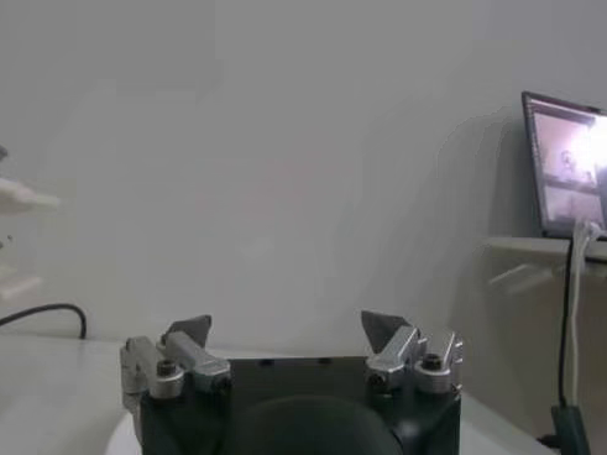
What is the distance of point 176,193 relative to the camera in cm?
59.2

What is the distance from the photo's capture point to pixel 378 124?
68.4 cm

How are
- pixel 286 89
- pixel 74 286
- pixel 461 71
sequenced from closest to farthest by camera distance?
pixel 74 286 < pixel 286 89 < pixel 461 71

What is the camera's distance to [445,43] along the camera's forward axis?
2.347 feet

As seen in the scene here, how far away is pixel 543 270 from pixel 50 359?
2.288 ft

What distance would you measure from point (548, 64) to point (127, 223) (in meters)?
0.795

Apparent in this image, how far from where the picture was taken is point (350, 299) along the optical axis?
68.0 centimetres

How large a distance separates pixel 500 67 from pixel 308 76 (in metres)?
0.364

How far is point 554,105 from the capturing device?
76.2 centimetres

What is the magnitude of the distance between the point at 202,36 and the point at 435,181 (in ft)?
1.464

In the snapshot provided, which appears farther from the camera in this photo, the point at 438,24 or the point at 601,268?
the point at 438,24

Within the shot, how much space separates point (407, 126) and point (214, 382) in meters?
0.636

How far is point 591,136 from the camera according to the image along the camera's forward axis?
77.3 centimetres

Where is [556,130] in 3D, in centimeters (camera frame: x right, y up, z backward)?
(44.6, 17.1, -74.7)

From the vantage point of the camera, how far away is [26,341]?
1.651 ft

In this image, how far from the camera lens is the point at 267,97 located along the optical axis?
0.626 meters

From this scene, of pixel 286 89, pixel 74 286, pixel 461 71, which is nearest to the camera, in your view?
pixel 74 286

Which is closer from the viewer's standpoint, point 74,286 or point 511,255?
point 74,286

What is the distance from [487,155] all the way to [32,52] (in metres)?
0.738

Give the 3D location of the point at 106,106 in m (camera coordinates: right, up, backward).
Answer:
(-0.277, 0.170, -0.558)

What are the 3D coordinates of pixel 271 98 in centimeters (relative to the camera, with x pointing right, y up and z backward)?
(-5.0, 19.8, -62.8)

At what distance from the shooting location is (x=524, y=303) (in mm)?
782

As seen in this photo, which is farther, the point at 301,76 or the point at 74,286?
the point at 301,76
